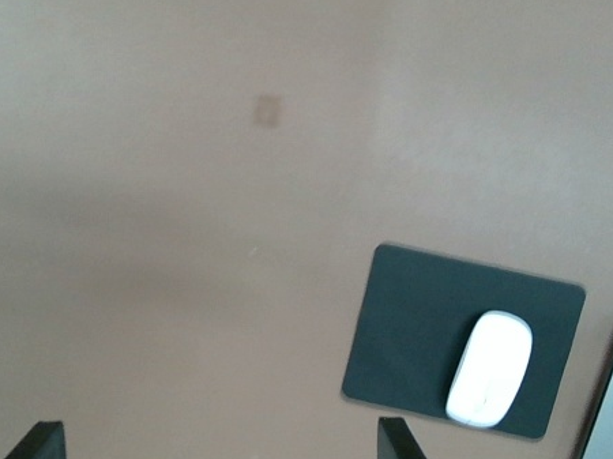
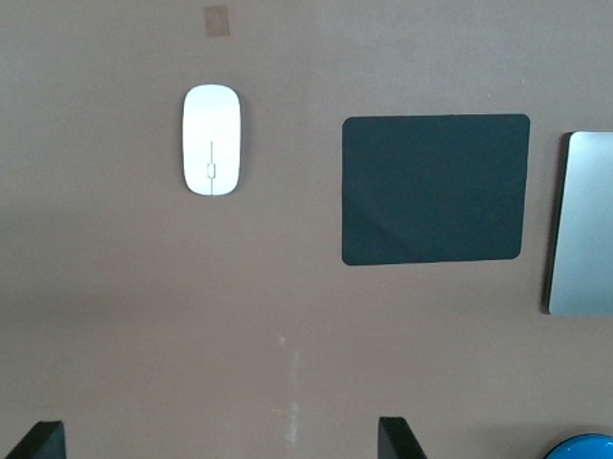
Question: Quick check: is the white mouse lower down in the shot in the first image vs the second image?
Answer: yes

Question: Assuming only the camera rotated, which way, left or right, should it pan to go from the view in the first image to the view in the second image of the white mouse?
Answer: right

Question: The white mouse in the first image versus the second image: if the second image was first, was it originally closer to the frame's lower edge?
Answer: no

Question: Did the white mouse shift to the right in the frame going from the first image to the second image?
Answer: no

